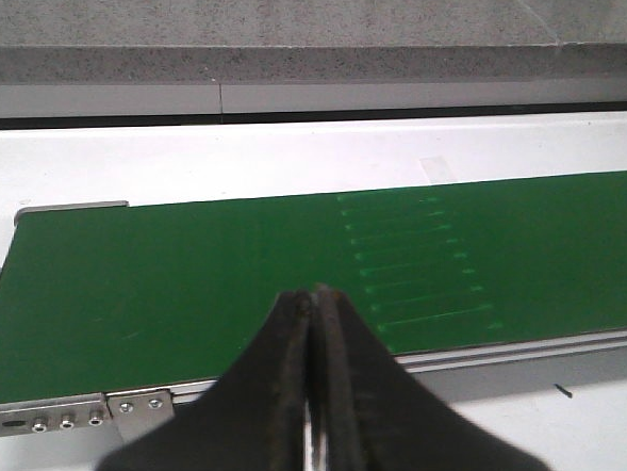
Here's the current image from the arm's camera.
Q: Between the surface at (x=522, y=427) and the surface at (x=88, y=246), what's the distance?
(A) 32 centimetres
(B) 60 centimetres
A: (A) 32 centimetres
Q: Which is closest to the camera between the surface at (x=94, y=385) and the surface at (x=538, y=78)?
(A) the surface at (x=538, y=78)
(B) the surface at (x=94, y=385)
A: (B) the surface at (x=94, y=385)
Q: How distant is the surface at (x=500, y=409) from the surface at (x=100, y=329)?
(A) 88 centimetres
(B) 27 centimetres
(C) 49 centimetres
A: (B) 27 centimetres
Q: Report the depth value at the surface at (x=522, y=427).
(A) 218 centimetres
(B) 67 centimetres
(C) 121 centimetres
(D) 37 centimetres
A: (D) 37 centimetres
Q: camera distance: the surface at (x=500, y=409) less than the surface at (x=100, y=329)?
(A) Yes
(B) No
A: (B) No
